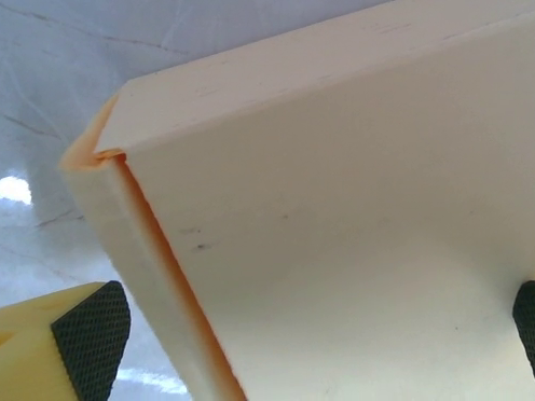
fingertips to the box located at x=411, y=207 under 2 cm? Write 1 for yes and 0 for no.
0
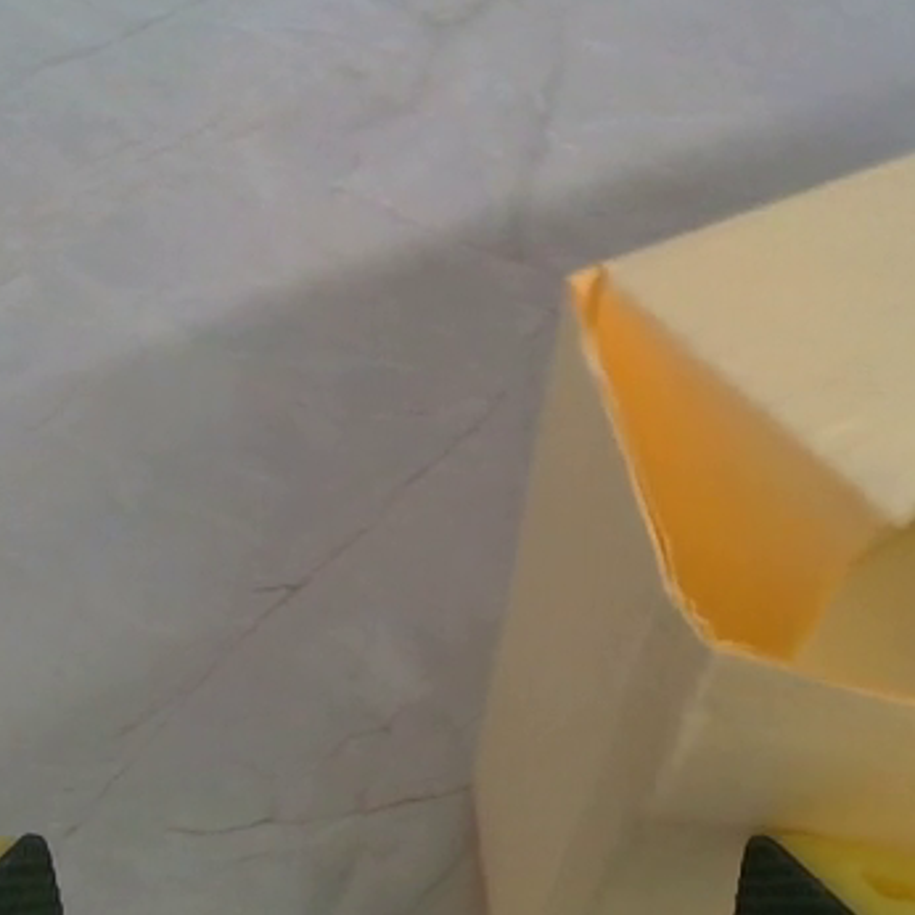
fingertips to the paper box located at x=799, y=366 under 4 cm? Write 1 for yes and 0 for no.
0
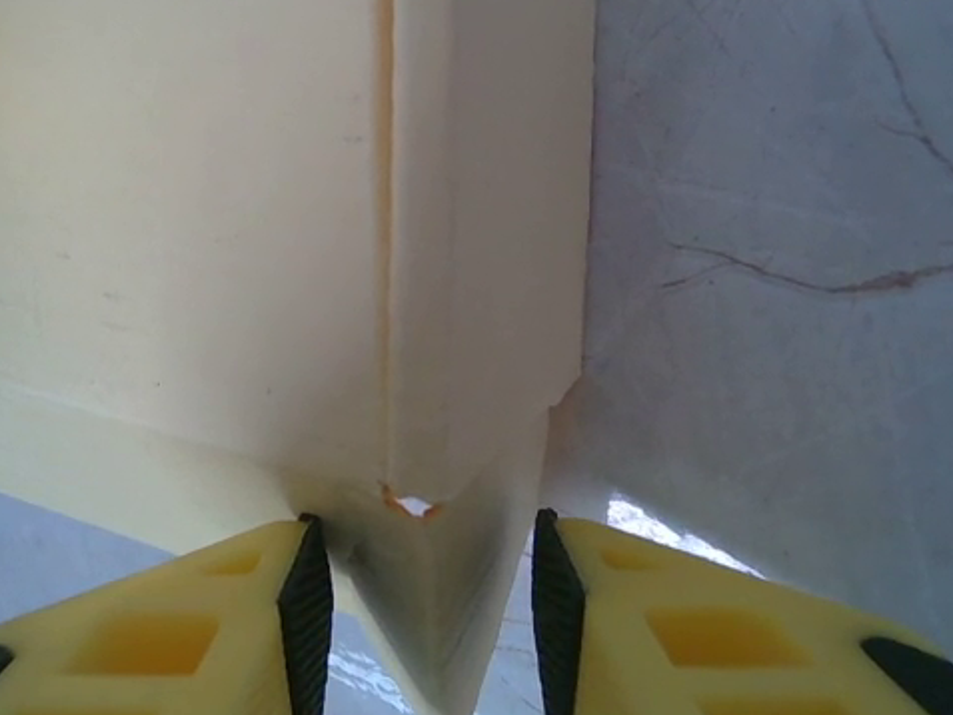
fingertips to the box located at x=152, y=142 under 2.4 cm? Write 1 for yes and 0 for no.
0
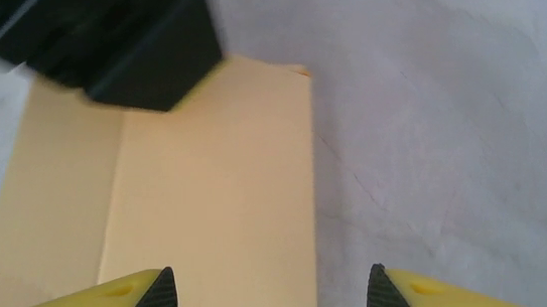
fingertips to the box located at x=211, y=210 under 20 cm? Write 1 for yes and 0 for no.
1
